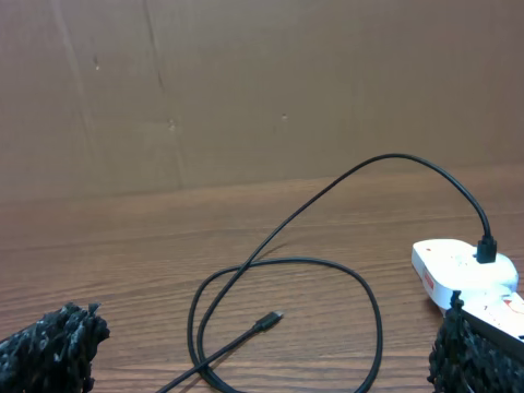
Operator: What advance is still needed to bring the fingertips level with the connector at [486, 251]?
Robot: The connector at [486, 251] is 0.174 metres ahead.
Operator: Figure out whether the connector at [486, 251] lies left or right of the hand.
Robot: Should be right.
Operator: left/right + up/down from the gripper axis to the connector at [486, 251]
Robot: Move 0.179 metres to the right and 0.092 metres down.
